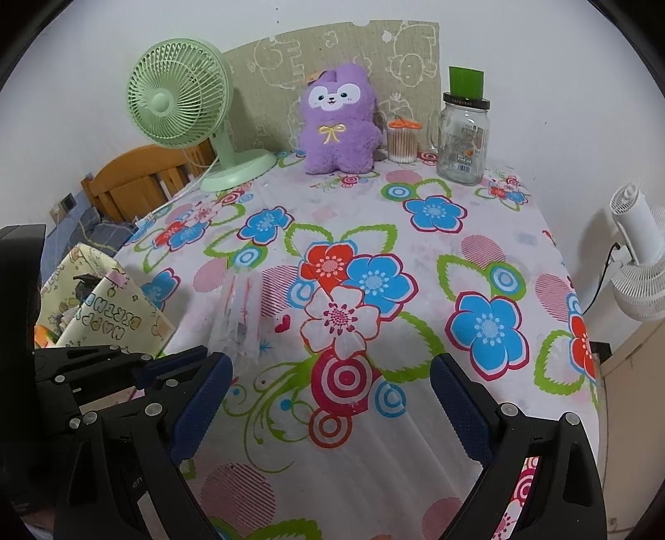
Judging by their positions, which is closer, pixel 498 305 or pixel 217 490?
pixel 217 490

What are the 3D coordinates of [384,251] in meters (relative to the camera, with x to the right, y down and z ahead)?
(0.056, -0.035, 0.262)

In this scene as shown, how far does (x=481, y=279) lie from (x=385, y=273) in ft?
0.319

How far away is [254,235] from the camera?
314 mm

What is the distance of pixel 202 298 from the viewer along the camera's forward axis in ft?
0.826

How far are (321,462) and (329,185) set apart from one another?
36.1 cm

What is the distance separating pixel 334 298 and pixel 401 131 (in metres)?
0.323

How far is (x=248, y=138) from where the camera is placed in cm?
53.4

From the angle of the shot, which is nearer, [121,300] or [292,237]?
[121,300]

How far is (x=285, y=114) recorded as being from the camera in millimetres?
468

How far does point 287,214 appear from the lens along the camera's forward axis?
1.093 feet

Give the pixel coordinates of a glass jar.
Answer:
(464, 139)

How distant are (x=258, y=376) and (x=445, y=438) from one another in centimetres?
14.7

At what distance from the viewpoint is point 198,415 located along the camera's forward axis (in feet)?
0.244

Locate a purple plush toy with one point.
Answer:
(339, 125)

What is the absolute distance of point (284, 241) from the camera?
296mm

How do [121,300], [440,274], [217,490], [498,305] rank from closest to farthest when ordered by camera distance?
[217,490]
[121,300]
[498,305]
[440,274]

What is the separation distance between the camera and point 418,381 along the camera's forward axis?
0.549 feet

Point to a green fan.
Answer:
[183,100]

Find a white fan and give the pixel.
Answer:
(640, 266)

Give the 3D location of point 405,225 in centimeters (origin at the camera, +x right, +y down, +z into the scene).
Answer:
(8.7, -6.9, 28.6)
